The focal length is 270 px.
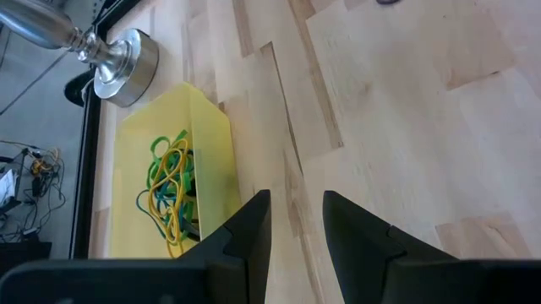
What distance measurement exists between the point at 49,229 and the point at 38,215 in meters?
0.28

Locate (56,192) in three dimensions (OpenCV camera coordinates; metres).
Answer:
(-1.871, 0.324, 2.336)

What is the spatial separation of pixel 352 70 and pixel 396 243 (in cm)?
22.0

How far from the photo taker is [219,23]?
378 millimetres

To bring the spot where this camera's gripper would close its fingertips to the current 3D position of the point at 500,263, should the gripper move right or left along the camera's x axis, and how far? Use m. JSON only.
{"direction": "right", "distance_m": 0.019}

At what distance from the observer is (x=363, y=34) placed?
258mm

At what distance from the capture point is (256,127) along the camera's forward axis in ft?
0.97

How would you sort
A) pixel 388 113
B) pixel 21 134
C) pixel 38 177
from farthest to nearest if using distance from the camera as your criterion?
pixel 21 134
pixel 38 177
pixel 388 113

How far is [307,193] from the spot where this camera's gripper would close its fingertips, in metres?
0.14

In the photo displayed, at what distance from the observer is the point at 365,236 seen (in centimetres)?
6.8

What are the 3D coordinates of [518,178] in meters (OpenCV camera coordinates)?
(0.157, 0.015, 0.174)

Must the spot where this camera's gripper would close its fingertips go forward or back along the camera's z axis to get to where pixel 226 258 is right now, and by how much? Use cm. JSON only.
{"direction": "back", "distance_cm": 5.2}

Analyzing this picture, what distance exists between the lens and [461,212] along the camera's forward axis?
18.4 cm

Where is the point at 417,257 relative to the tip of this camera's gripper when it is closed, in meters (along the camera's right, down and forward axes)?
(0.020, 0.003, -0.052)

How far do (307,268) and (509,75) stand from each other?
8.17 inches

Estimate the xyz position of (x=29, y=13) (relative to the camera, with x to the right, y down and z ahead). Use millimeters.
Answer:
(-299, -173, 334)

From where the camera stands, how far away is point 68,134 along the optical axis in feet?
8.21

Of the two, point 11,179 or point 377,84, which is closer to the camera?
point 377,84

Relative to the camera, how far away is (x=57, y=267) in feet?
0.11

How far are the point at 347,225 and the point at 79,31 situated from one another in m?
0.47

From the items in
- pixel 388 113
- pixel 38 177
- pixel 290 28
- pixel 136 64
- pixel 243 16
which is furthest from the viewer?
pixel 38 177

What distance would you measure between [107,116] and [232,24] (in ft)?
0.93

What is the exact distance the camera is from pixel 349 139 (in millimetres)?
239

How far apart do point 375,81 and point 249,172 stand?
0.15 metres

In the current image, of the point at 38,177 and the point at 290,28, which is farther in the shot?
the point at 38,177

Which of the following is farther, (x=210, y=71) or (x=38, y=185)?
(x=38, y=185)

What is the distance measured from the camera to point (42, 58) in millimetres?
3415
